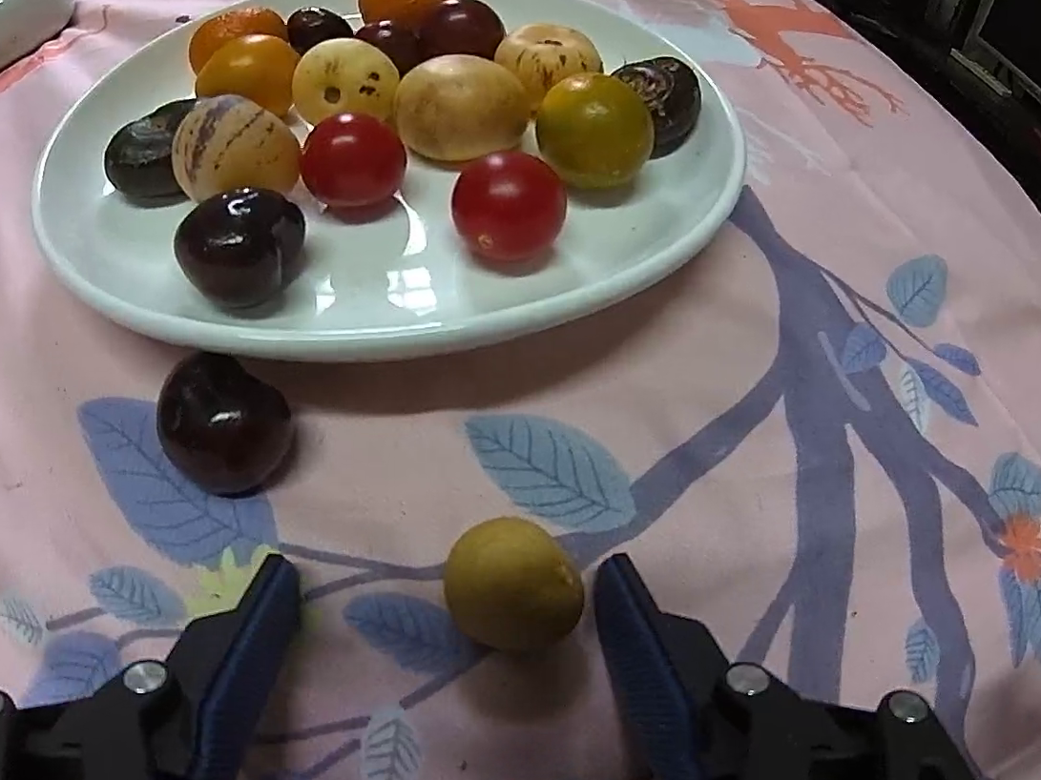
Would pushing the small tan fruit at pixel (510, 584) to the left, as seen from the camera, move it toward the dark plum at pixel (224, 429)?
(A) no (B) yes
B
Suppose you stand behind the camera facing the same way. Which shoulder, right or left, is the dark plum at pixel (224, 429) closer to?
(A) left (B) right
A
